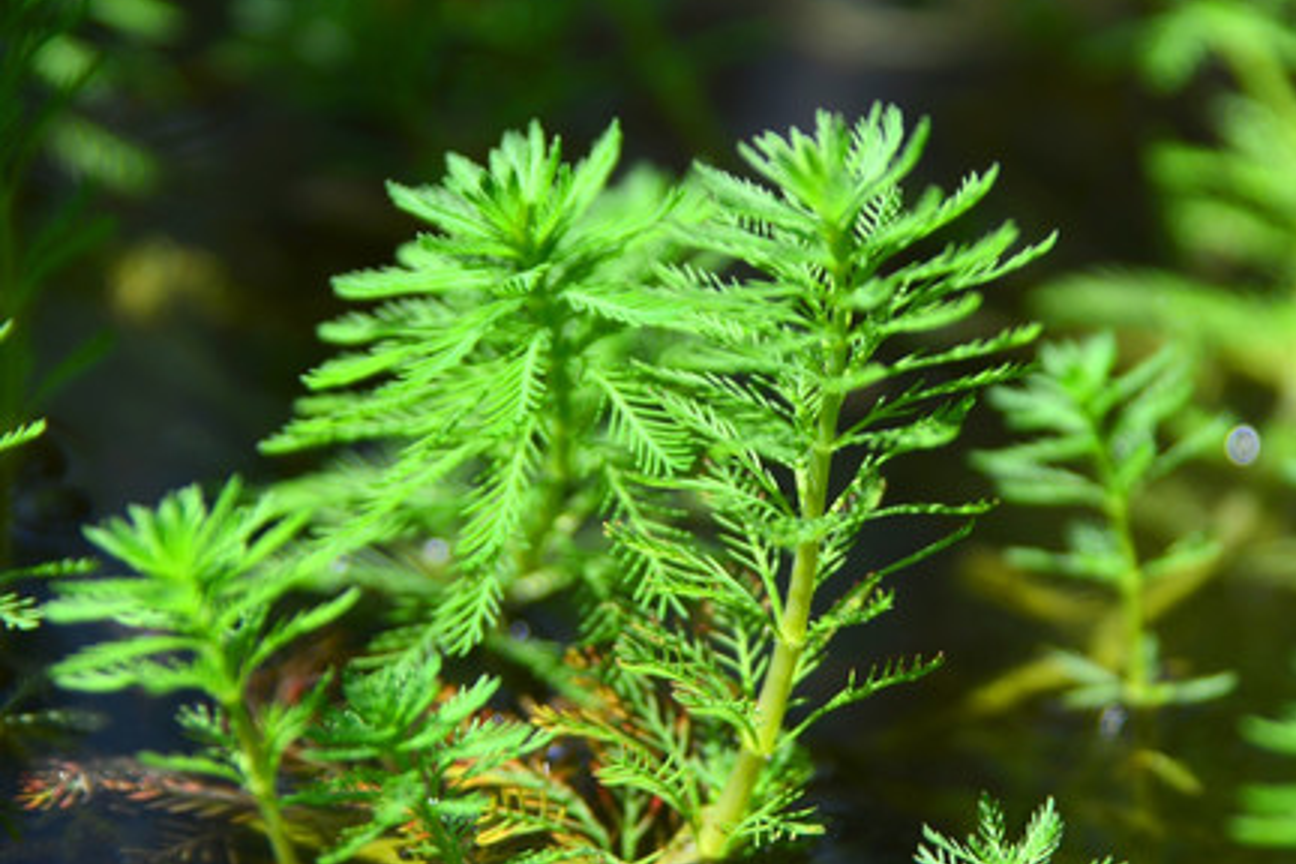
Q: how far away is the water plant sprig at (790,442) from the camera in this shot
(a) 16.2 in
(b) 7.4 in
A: a
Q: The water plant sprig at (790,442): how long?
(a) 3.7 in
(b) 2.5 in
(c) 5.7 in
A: c
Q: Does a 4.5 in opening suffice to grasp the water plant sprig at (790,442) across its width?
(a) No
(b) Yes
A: b
